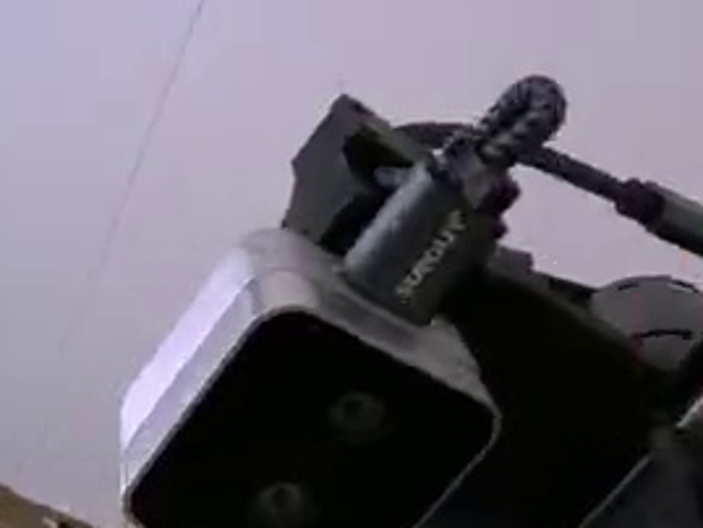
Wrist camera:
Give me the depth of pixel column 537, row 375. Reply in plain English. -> In this image, the depth of pixel column 537, row 375 is roughly 6.5 in.
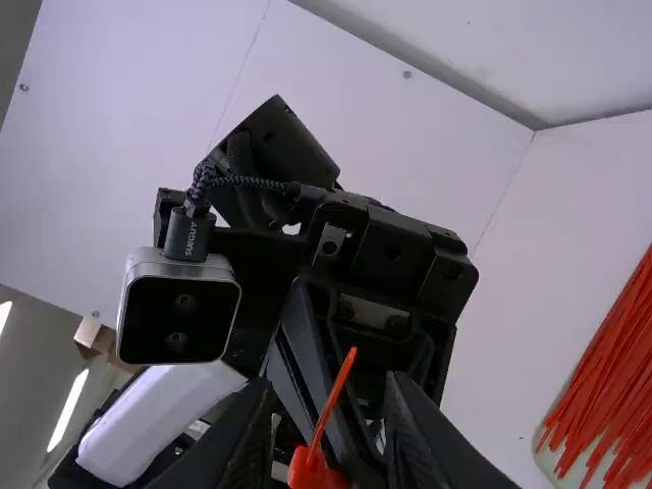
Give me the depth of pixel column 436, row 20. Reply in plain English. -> In this image, the depth of pixel column 436, row 20 is roughly 25.5 in.
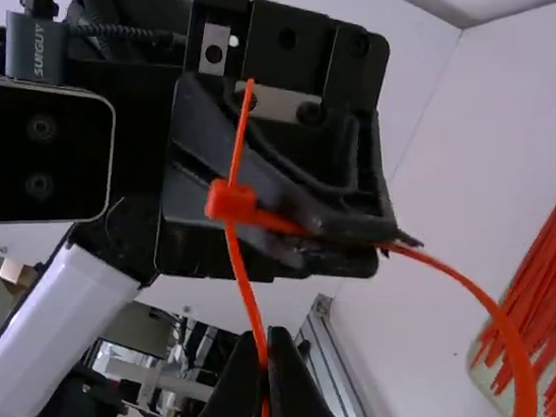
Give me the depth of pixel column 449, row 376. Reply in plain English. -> In this image, the depth of pixel column 449, row 376 is roughly 20.1 in.
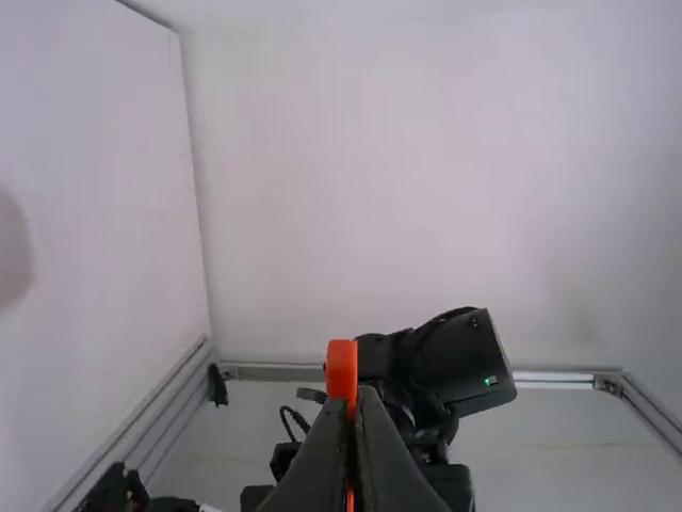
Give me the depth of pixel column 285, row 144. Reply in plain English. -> In this image, the depth of pixel column 285, row 144 is roughly 36.0 in.
